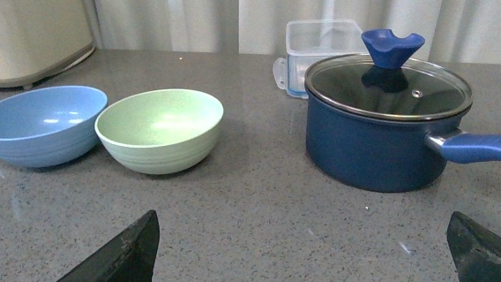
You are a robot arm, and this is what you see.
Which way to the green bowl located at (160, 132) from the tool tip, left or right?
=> left
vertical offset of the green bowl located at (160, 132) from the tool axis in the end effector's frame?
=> down 0.14 m
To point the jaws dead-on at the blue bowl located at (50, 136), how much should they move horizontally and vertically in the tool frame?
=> left 0.22 m; down 0.10 m
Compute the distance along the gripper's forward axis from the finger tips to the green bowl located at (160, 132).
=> 0.30 m
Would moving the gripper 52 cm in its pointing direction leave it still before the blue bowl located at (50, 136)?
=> no
